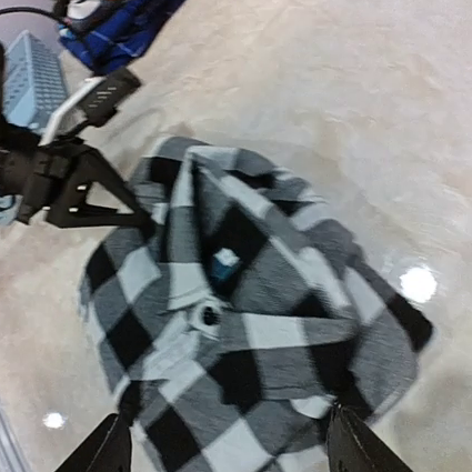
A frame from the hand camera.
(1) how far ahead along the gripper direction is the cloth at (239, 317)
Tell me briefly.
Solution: 11.2cm along the approach axis.
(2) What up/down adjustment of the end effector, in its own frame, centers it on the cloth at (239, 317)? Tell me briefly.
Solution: Shift 4.4cm down.
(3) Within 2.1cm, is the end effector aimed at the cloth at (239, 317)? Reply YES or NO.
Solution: NO
